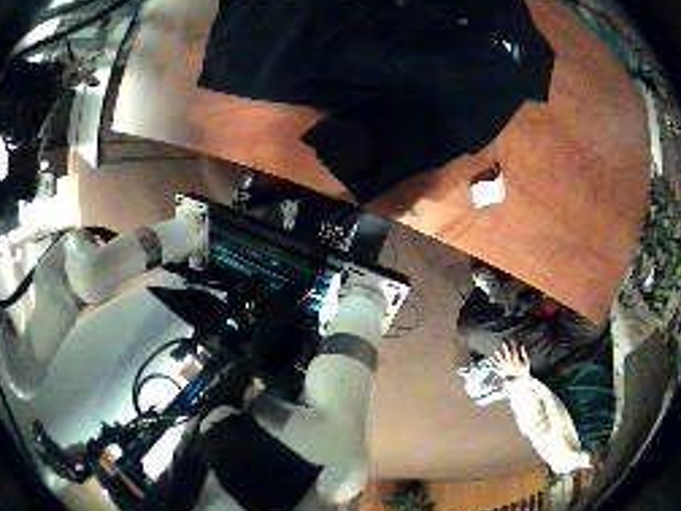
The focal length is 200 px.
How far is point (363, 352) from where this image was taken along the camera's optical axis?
0.258 metres

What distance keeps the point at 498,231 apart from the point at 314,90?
0.330 m

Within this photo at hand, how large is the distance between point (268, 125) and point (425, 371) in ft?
5.428

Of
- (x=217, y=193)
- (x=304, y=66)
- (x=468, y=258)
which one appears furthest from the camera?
(x=217, y=193)

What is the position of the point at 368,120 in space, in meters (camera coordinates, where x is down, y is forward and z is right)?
(-0.178, 0.236, 0.039)

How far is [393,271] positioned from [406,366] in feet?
4.178

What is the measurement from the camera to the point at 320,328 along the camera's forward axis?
0.450 m

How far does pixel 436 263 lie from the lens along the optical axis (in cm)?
103.1

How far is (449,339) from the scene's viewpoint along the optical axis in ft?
3.870

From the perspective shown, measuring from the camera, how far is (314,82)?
228 mm

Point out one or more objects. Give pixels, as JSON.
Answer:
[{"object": "wooden table", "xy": [582, 193]}]

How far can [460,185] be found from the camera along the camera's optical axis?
242mm

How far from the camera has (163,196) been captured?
133.5cm

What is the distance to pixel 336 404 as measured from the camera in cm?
18.8

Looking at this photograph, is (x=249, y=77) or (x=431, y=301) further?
(x=431, y=301)

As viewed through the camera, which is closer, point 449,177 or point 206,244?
point 449,177

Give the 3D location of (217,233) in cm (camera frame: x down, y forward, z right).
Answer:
(-4.8, 43.7, -29.3)

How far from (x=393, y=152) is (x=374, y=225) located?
1.573 ft
